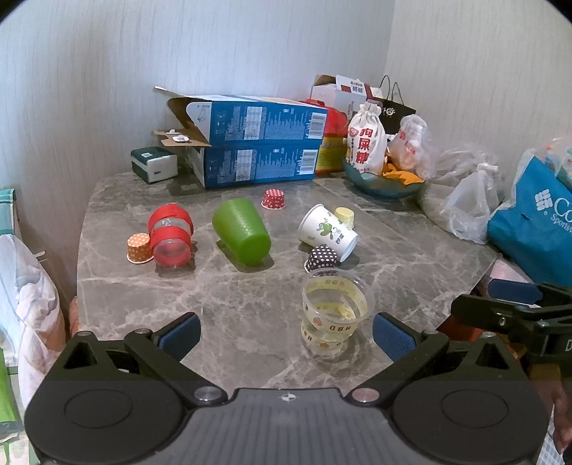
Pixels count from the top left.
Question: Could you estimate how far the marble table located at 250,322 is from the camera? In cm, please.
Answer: 29.2

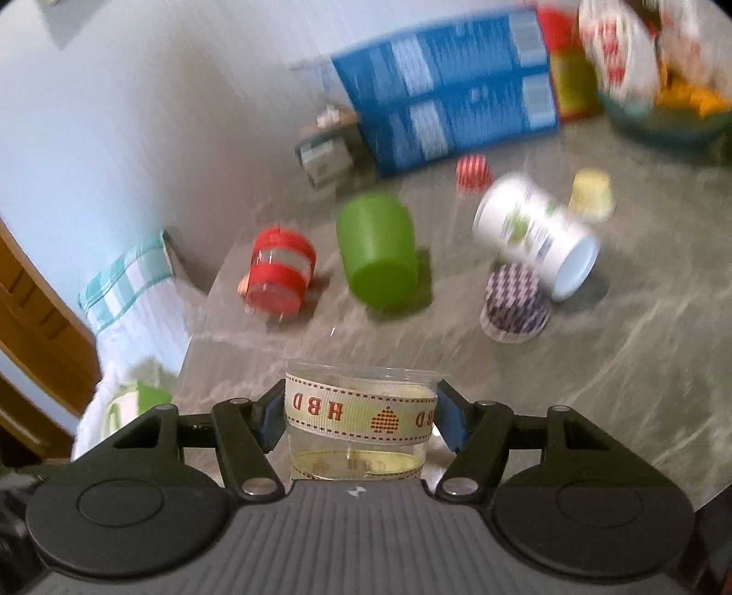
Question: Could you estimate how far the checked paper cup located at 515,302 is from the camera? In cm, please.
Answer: 19.6

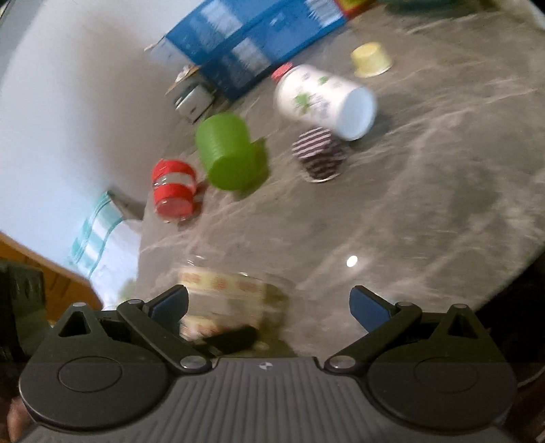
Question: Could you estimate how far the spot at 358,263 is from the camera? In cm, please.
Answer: 16.5

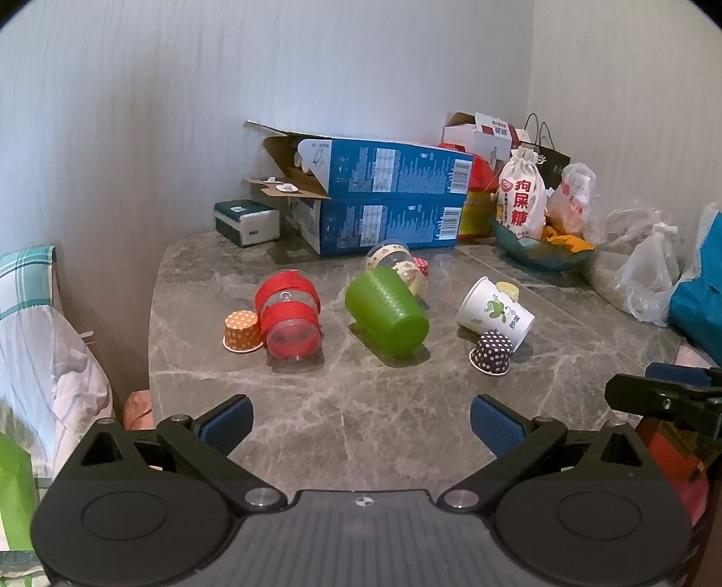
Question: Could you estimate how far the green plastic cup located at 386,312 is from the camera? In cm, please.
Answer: 32.5

